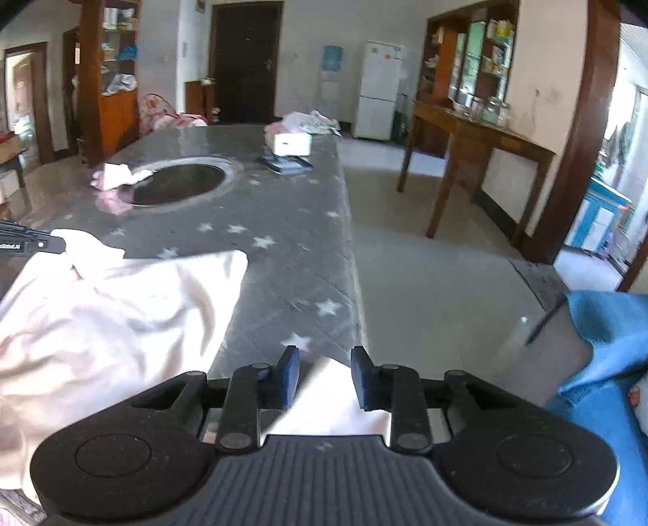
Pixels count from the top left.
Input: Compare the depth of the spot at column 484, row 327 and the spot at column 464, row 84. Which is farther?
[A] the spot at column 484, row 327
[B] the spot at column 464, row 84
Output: B
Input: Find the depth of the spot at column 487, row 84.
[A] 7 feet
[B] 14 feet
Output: A
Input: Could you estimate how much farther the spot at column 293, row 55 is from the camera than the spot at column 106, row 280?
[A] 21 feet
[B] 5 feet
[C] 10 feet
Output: C
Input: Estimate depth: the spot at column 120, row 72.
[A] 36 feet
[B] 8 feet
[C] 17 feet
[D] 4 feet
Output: B
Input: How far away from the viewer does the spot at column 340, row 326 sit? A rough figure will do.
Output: 1 foot
